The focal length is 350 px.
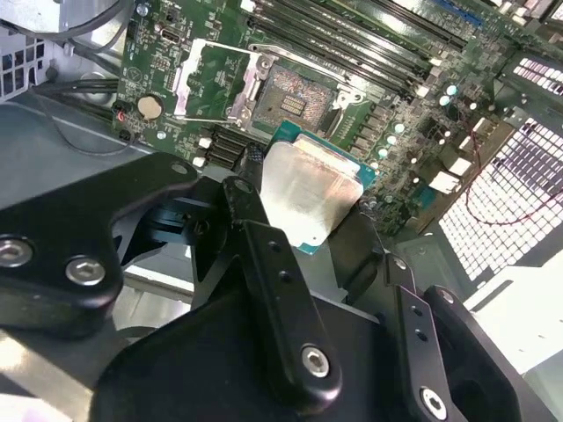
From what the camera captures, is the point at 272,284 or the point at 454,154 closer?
the point at 272,284

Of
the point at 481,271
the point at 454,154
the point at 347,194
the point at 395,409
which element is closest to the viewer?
the point at 395,409

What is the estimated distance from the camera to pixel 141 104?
29.7 centimetres

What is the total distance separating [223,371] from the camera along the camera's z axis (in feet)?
0.197

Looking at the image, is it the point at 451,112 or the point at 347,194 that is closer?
the point at 347,194

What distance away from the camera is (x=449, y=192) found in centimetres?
31.2

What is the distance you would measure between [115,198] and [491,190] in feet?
0.934

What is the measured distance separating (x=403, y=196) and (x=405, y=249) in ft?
0.197

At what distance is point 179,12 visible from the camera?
0.856 feet

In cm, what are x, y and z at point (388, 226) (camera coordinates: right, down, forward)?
(11.6, 1.8, 37.3)

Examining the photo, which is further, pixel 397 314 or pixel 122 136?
pixel 122 136

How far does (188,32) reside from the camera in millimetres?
269

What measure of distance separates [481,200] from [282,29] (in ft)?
0.683

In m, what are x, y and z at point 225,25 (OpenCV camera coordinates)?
(-0.041, -0.141, 0.266)

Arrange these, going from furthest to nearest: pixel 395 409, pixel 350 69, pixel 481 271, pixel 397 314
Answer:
pixel 350 69
pixel 481 271
pixel 397 314
pixel 395 409

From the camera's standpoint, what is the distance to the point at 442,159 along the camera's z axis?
0.313 meters

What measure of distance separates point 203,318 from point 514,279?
0.770ft

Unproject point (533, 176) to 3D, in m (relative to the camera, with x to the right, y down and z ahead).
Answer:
(0.180, -0.024, 0.245)

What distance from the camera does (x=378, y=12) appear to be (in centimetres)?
25.4

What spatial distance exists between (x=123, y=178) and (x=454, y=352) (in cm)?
10.4

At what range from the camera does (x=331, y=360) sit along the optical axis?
0.207ft

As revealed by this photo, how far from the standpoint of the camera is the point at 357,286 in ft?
0.387

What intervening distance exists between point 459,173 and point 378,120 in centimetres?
8.5
